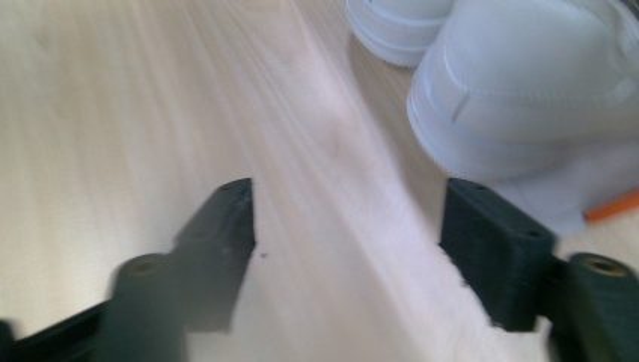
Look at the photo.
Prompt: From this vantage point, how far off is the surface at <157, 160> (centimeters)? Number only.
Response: 22.3

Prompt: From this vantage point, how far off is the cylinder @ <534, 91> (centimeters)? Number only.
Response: 13.2

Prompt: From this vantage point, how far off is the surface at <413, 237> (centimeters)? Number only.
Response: 19.0

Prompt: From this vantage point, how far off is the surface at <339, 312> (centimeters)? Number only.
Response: 18.1

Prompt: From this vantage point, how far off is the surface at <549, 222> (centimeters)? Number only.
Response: 17.6

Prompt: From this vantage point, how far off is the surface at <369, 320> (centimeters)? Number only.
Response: 17.9

